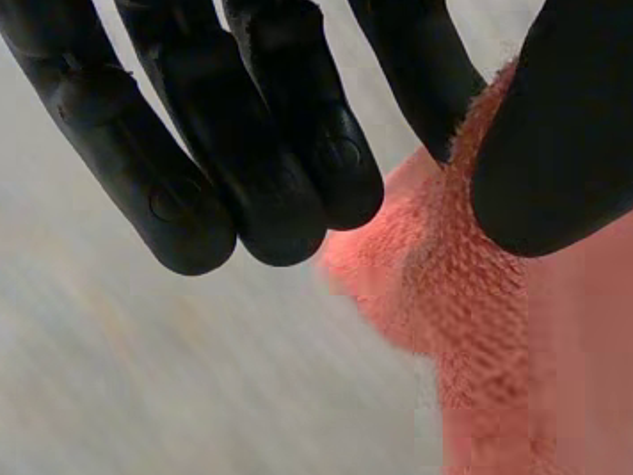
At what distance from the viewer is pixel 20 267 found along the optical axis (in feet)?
1.939

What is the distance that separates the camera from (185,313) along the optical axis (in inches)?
22.99

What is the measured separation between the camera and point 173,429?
57.2 centimetres

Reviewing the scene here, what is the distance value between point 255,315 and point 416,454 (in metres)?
0.178

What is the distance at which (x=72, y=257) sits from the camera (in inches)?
23.29

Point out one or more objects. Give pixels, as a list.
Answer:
- towel (473, 287)

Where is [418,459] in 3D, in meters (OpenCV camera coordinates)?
(0.086, 0.186, 0.571)

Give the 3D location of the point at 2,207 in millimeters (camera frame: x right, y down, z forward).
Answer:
(-261, -24, 599)

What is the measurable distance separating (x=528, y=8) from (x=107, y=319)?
1.478ft

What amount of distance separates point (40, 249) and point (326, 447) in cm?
28.9

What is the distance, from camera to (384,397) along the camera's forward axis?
577mm

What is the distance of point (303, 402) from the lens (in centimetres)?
57.5

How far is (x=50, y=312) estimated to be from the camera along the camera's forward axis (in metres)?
0.585

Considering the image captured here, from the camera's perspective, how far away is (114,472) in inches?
22.34
